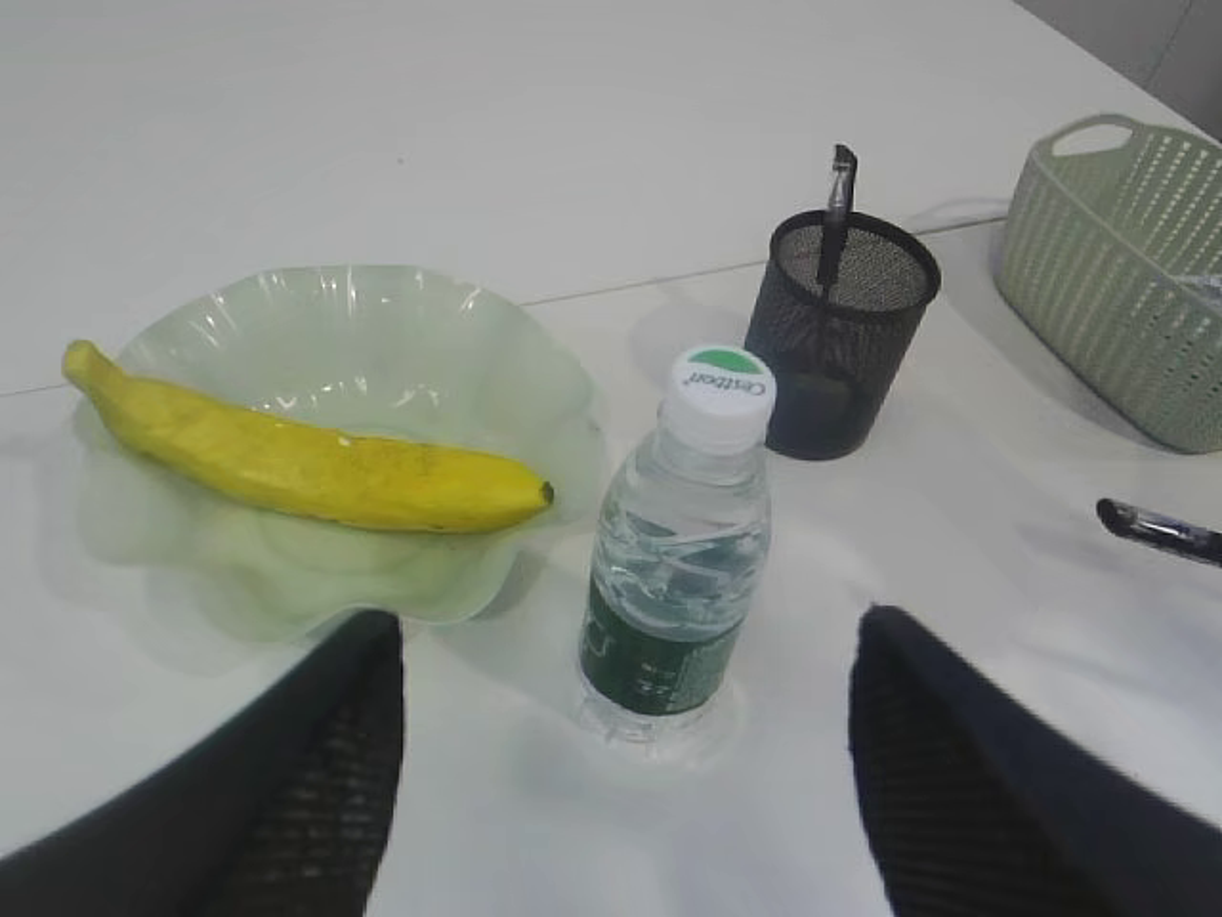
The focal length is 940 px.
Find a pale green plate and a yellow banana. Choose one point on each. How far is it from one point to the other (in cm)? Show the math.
Pale green plate: pixel (365, 316), depth ≈ 48.6 cm
Yellow banana: pixel (308, 465), depth ≈ 41.6 cm
Offset in the image plane ≈ 7.4 cm
Depth offset = 48.6 − 41.6 = 7.0 cm
Distance = √(offset in the image plane² + depth offset²) = √(7.4² + 7.0²) = 10.2 cm
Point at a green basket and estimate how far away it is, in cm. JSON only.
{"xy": [1127, 287], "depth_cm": 52.2}
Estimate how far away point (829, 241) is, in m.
0.47
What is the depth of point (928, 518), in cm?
48.9
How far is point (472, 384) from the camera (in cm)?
48.5
